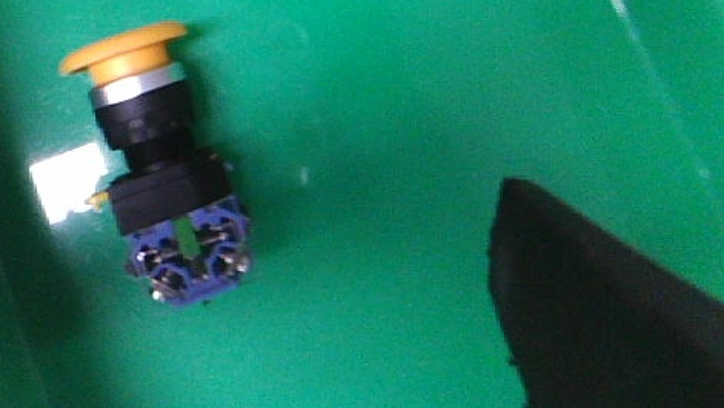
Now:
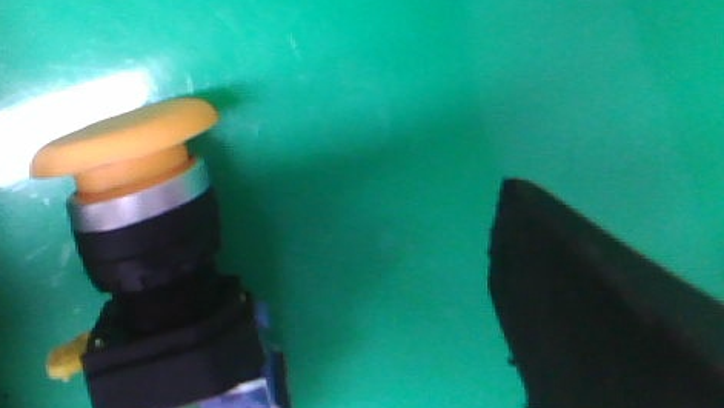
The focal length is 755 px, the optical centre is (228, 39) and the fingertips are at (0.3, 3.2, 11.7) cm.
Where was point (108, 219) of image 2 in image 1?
[116, 95]
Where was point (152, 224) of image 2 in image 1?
[146, 97]
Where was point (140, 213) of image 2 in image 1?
[138, 90]
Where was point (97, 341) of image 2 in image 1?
[116, 182]
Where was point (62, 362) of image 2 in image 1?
[95, 198]
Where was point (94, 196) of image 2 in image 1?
[105, 83]
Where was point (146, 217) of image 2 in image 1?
[142, 93]
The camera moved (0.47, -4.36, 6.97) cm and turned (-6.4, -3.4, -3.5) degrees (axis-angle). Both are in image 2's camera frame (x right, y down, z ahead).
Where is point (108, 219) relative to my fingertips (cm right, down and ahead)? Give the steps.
Match in image 1: (116, 95)
Lens distortion: small
Without the rotation = (116, 95) rotated by (6.4, 3.4, 3.5) degrees = (161, 5)
Disparity in y = 5 − 219 = -214 px
Pixels from centre = 5 − 39 = -34 px
Depth = (focal length × move down − pixels from centre × move ahead) / disparity = (755 × (-4.36) − (-34) × 6.97) / (-214) = (-3291.8 − (-236.98)) / (-214) = -3054.82 / (-214) = 14.3 cm
Right of the camera = (x − centre x) × depth / focal length = (108 − 228) × 14.3 / 755 = -2.3 cm
Down from the camera = (y − centre y) × depth / focal length = (219 − 39) × 14.3 / 755 = 3.4 cm
Offset = (right, down, depth) − fingertips = (-2.3, 3.4, 14.3) − (0.3, 3.2, 11.7) = (-2.6, 0.2, 2.6) cm
If I closed now, would that point be between the fingertips? no
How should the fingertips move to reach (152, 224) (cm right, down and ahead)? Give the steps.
Match in image 1: (146, 97)
Lens distortion: small
Without the rotation = (146, 97) rotated by (6.4, 3.4, 3.5) degrees = (190, 9)
Disparity in y = 9 − 224 = -215 px
Pixels from centre = 9 − 39 = -30 px
Depth = (focal length × move down − pixels from centre × move ahead) / disparity = (755 × (-4.36) − (-30) × 6.97) / (-215) = (-3291.8 − (-209.1)) / (-215) = -3082.7 / (-215) = 14.3 cm
Right of the camera = (x − centre x) × depth / focal length = (152 − 228) × 14.3 / 755 = -1.4 cm
Down from the camera = (y − centre y) × depth / focal length = (224 − 39) × 14.3 / 755 = 3.5 cm
Offset = (right, down, depth) − fingertips = (-1.4, 3.5, 14.3) − (0.3, 3.2, 11.7) = (-1.7, 0.3, 2.6) cm
If I closed now, would that point be between the fingertips? no
